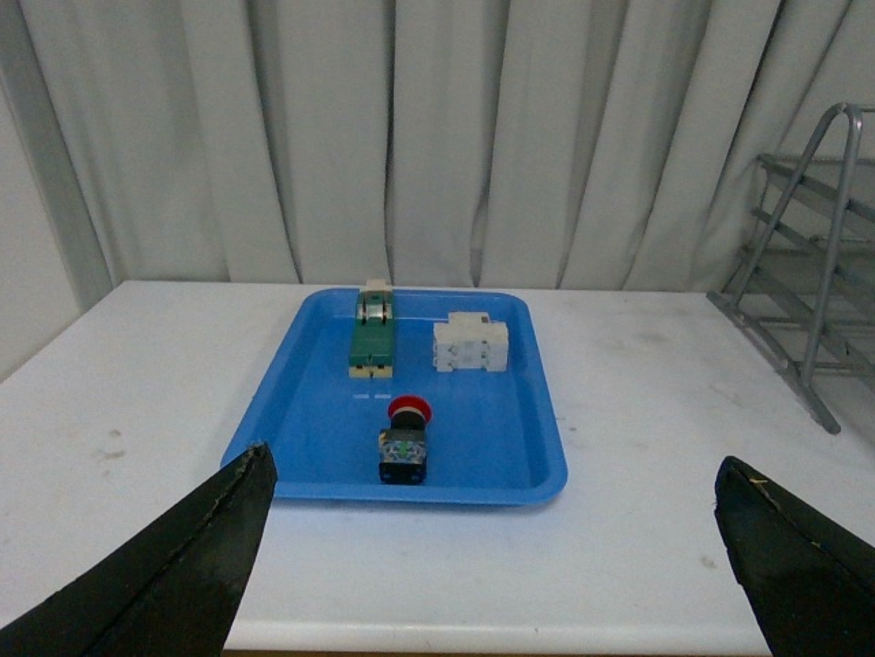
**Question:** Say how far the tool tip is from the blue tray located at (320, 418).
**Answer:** 42.6 centimeters.

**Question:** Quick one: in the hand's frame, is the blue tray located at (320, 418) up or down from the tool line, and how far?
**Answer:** Down by 25.0 centimeters.

